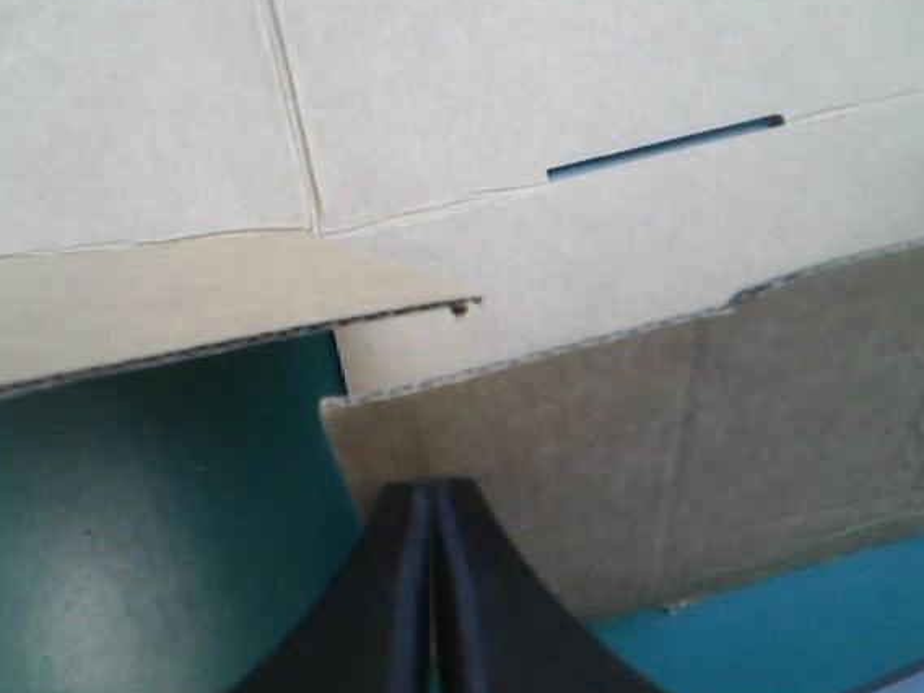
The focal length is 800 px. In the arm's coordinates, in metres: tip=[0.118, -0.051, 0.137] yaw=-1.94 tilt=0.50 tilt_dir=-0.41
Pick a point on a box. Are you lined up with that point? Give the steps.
Box: at (641, 77)
Spot straight below the gripper: (426, 508)
Error right in the picture ≈ 0.053 m
Error up in the picture ≈ 0.098 m
Picture right, in the arm's axes = (cos(yaw), sin(yaw)) = (cos(-1.94), sin(-1.94)) = (-0.361, -0.933)
Picture up, in the arm's axes = (-sin(yaw), cos(yaw)) = (0.933, -0.361)
Move = error right × picture right + error up × picture up = 0.053 × (-0.361, -0.933) + 0.098 × (0.933, -0.361) = (0.072, -0.085) m
New position = tip + move = (0.118, -0.051) + (0.072, -0.085) = (0.190, -0.136) m
Distance to move = √(0.072² + (-0.085)²) = 0.111 m
Lined up (within 0.02 m)? 0.111 ≥ 0.02, so no
